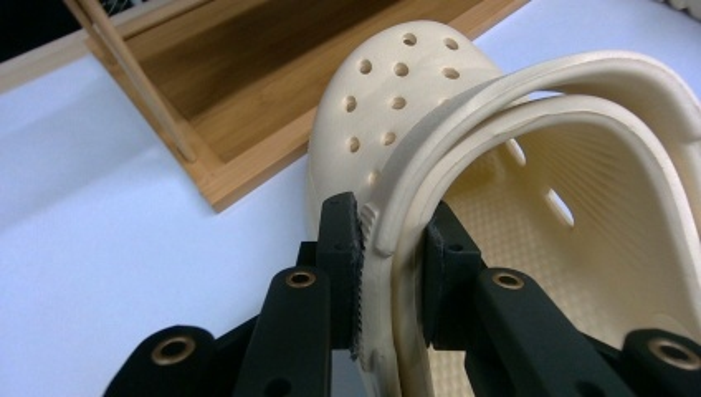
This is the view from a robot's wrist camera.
Please identify which of pixel <240, 303> and pixel <672, 179> is nearest the camera.
Answer:
pixel <672, 179>
How far into the scene is pixel <265, 196>, counting from the camera? I need it in mm. A rough figure will do.
Answer:
206 millimeters
Give me the range from the camera to pixel <486, 22>. I need it in mm. A rough figure will do.
Answer:
276 millimeters
From the viewpoint of this shot, is pixel <313, 81> under 470 millimeters away?
Answer:
yes
what depth is pixel <230, 88> at
I need it in mm. A rough figure will do.
Answer:
255 millimeters
Depth to pixel <344, 55>, please. I need it in mm. A rough figure will do.
Answer:
268 millimeters
Pixel <672, 179> from pixel <313, 81>, distance? I need it in mm. A rough figure will do.
Answer:
211 millimeters
How far is it from pixel <486, 22> over to pixel <265, 196>? I need it in mm. A rough figure will do.
Answer:
216 millimeters
